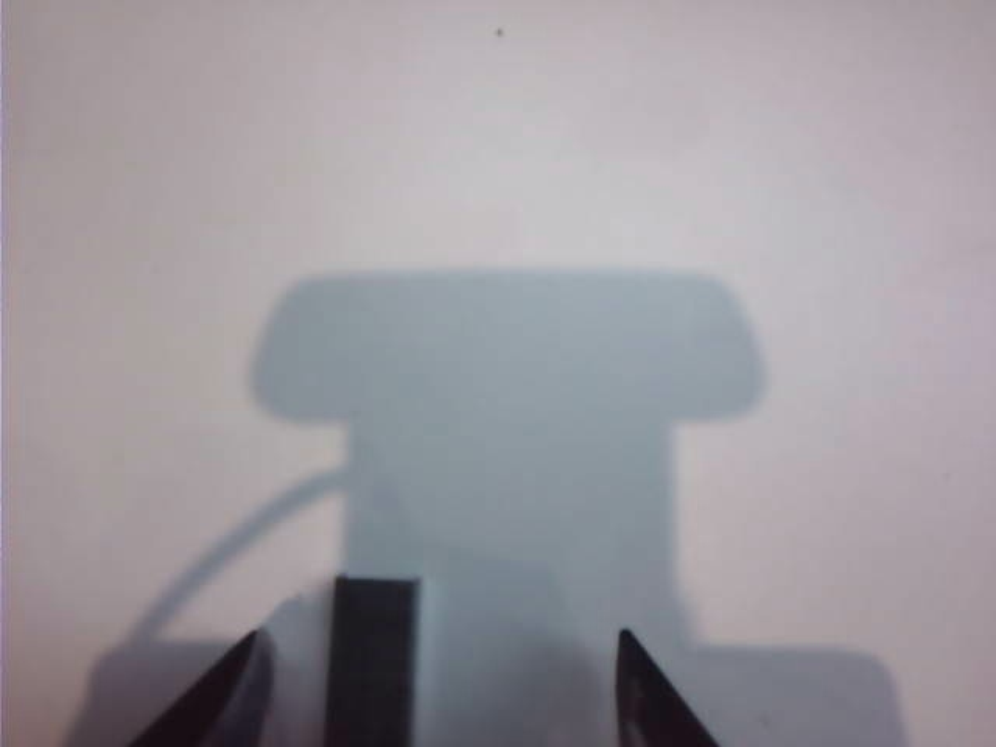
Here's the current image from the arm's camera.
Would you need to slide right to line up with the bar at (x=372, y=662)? Nope.
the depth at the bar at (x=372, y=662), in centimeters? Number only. 10.3
